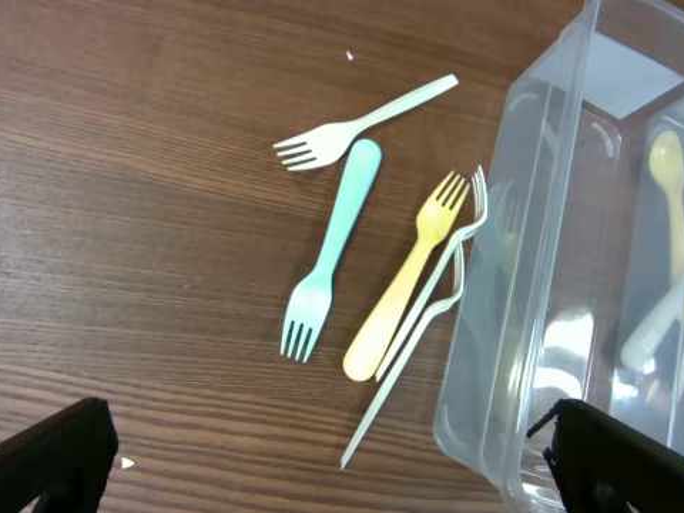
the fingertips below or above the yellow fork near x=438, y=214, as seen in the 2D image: below
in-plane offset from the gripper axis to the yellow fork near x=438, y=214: 7.3 cm right, 4.4 cm down
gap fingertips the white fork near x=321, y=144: 24.8 cm
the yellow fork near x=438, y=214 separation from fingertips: 25.1 cm
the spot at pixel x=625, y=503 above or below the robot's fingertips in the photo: below
